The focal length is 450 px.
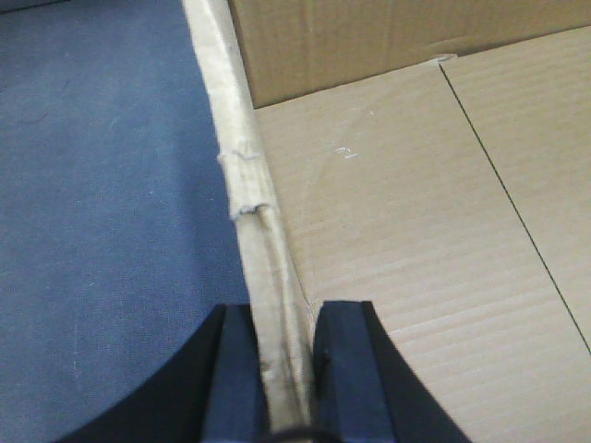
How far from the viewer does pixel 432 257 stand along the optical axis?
0.922 feet

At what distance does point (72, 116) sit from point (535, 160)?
536 mm

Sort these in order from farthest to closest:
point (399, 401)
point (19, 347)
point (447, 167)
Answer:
point (19, 347)
point (447, 167)
point (399, 401)

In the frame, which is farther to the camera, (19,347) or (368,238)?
(19,347)

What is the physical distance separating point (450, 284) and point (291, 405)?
0.701ft

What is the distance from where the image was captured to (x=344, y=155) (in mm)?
315

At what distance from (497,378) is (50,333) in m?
0.391

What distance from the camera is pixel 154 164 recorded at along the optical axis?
1.703 feet

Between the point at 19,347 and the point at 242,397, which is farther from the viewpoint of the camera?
the point at 19,347

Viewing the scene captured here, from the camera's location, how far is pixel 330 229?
0.294m

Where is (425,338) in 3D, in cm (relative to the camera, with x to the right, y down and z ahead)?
(8.0, 7.8, 26.1)

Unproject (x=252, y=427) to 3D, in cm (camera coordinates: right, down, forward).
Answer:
(-0.5, 3.5, 7.0)

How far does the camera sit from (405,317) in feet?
0.876

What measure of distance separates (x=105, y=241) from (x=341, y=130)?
0.986ft

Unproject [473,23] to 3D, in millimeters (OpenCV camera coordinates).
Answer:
(128, -122, 313)

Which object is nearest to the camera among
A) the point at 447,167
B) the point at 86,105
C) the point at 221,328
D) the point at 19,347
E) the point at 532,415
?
the point at 221,328

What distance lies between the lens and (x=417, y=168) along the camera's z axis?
306 millimetres

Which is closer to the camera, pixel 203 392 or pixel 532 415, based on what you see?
pixel 203 392

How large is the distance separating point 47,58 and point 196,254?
1.405ft

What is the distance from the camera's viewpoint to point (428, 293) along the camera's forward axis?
0.892ft

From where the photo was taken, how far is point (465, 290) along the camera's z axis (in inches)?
10.75

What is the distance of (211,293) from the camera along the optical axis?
1.324 ft
